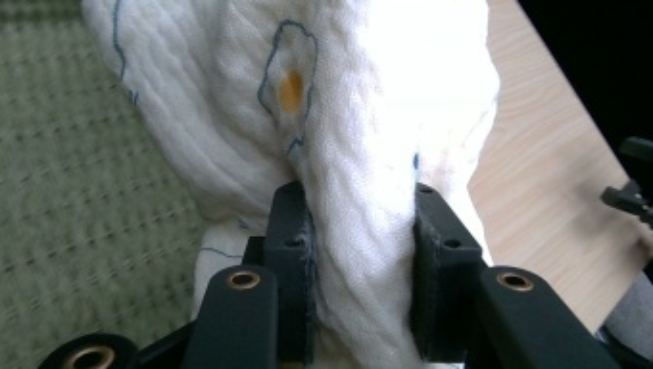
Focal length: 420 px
Does point <127, 262> or the cloth located at <314, 102> sit farther from the camera? Answer: point <127, 262>
Do you think point <52, 91> or point <611, 245> is closer to the camera? Answer: point <52, 91>
How much distance separates the camera from point <292, 95>? Answer: about 4 in
Give me the depth of point <43, 341>. Answer: about 8 in
